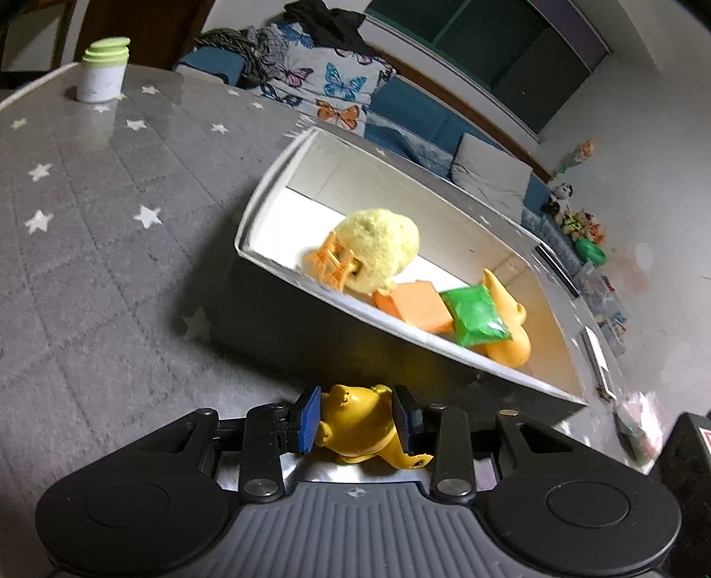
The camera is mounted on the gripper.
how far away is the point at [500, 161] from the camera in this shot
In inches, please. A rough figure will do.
Roughly 71 in.

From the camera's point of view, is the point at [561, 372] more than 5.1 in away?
yes

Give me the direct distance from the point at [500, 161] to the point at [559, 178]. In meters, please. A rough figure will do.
Around 0.93 m, point to point.

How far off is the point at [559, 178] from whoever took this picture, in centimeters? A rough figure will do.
It's 226 cm away.

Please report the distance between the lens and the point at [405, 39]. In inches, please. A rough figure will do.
About 67 in.

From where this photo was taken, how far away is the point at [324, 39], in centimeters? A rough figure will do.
It's 111 cm away.

